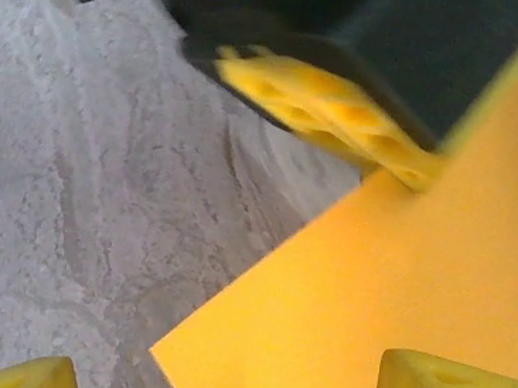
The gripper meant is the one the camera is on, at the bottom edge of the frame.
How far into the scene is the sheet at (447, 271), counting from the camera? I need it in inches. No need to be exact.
6 in
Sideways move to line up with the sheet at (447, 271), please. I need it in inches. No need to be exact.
Right by 2 in
